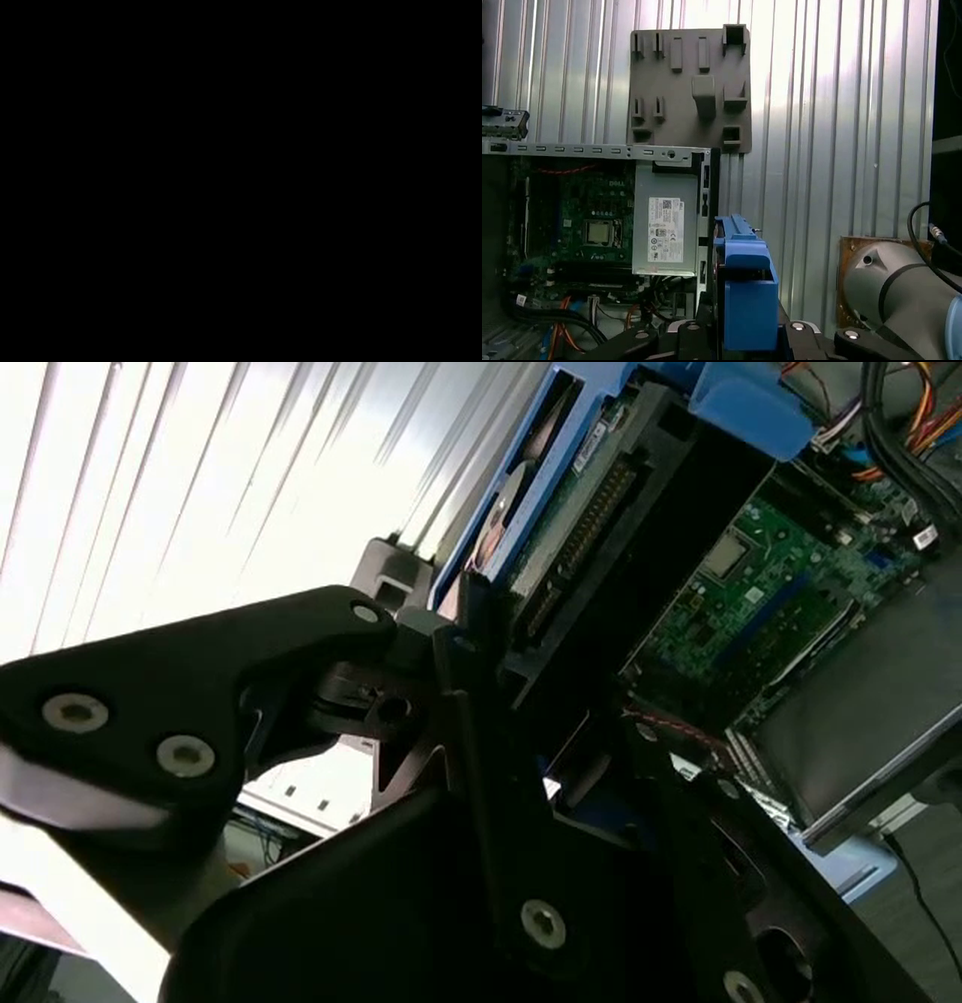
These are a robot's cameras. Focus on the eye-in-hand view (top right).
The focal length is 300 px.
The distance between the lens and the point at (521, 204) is 49.2 centimeters.
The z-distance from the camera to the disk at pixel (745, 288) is 11.2 centimeters.
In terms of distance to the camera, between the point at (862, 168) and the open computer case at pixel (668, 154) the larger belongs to the point at (862, 168).
